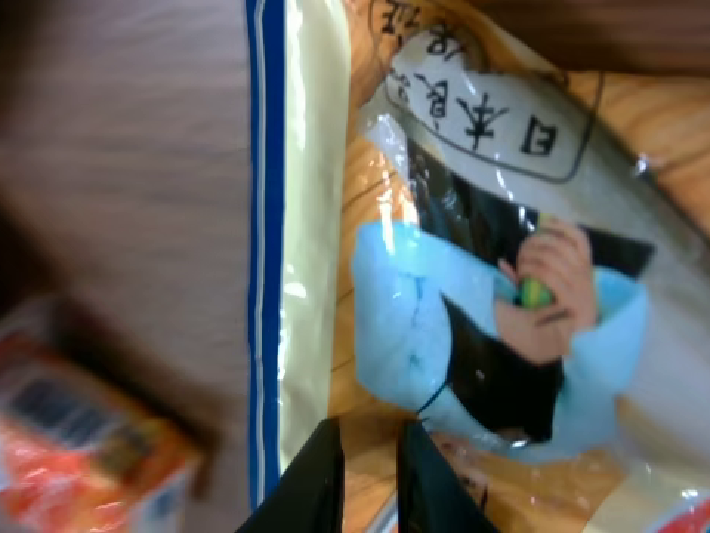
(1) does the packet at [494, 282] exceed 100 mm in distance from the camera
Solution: no
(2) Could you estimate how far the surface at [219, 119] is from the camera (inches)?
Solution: Somewhere near 3.8 in.
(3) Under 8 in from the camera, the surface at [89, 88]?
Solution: yes
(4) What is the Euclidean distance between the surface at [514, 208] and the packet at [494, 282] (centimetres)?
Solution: Approximately 1.2 cm.
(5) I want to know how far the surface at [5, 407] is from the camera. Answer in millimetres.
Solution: Its depth is about 135 mm.
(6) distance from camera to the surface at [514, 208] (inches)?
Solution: I'd say 2.8 in.
